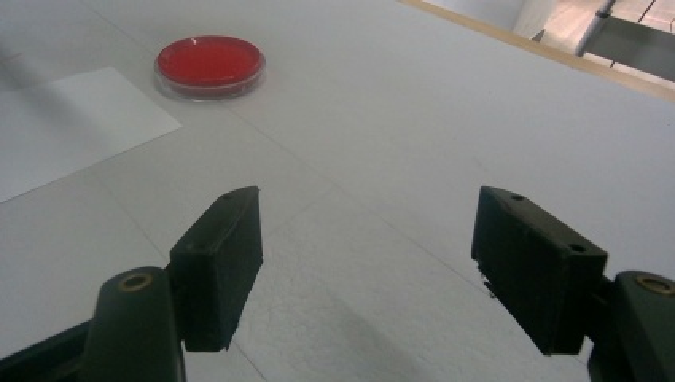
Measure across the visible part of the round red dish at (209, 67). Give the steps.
Actual size ~ 7.5 cm
Edges: (156, 66), (263, 66)
Size in pixels = 263 - 156 = 107 px
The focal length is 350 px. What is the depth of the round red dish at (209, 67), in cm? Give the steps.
Distance = focal length * actual size / size in pixels = 350 * 7.5 / 107 = 24.5 cm
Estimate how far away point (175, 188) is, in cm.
18.5
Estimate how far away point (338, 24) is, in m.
0.361
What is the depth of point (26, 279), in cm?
14.3
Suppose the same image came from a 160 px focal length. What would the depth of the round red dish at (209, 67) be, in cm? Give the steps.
Distance = focal length * actual size / size in pixels = 160 * 7.5 / 107 = 11.2 cm
